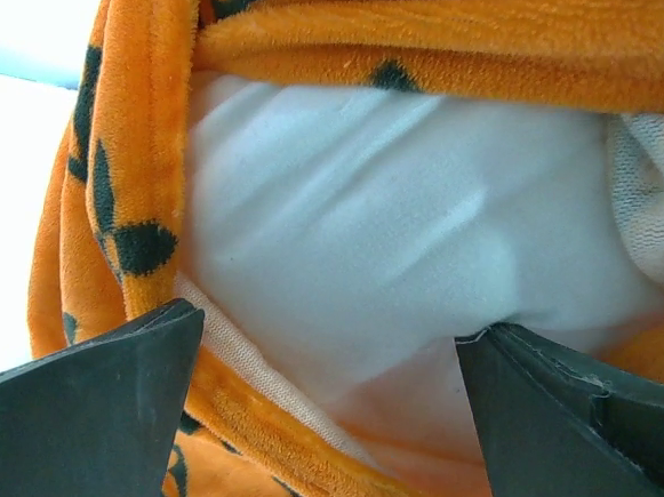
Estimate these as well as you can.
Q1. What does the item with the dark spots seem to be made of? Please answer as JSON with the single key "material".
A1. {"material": "plush fabric"}

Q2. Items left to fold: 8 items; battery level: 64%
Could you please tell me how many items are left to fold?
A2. There are 8 items left to fold.

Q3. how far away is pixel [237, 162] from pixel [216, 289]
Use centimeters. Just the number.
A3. 4.0

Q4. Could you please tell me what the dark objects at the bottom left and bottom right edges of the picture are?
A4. The gripper's fingers

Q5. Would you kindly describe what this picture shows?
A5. A close-up view shows two dark gripper fingers over a smooth, wrinkled white material surrounded by fuzzy orange fabric with dark spots.

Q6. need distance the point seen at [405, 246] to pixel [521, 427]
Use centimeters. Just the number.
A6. 5.1

